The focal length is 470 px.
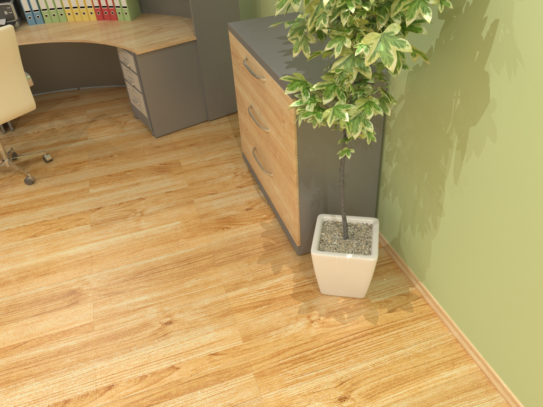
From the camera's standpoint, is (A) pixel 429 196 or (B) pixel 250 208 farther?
(B) pixel 250 208

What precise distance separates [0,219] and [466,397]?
2868mm

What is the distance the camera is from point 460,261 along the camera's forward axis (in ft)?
6.43

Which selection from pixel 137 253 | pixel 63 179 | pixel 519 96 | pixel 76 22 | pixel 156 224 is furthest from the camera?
pixel 76 22

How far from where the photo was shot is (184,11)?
3.96 metres

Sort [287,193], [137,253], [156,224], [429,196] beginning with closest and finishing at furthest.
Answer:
[429,196] < [287,193] < [137,253] < [156,224]

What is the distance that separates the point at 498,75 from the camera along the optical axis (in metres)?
1.50

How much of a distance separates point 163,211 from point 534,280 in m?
2.13

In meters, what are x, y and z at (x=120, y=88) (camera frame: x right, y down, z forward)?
(-1.50, -1.15, 4.68)

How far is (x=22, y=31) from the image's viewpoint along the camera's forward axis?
13.0ft

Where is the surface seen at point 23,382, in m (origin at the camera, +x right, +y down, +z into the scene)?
(-1.09, 0.79, 2.06)

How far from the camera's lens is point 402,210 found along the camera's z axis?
232 cm

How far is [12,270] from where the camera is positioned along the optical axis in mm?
2649

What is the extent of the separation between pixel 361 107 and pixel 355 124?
80 mm

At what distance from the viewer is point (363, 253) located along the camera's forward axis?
7.07 ft

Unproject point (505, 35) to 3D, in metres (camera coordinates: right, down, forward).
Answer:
(0.72, -0.51, 1.44)

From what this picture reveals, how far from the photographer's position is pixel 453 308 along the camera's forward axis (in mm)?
2094

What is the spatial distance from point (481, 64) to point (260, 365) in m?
1.47

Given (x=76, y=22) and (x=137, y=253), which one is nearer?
(x=137, y=253)

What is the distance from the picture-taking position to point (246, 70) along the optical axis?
8.85ft

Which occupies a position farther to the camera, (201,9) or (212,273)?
(201,9)

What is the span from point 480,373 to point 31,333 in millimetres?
2062

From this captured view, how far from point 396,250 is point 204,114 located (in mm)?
2135
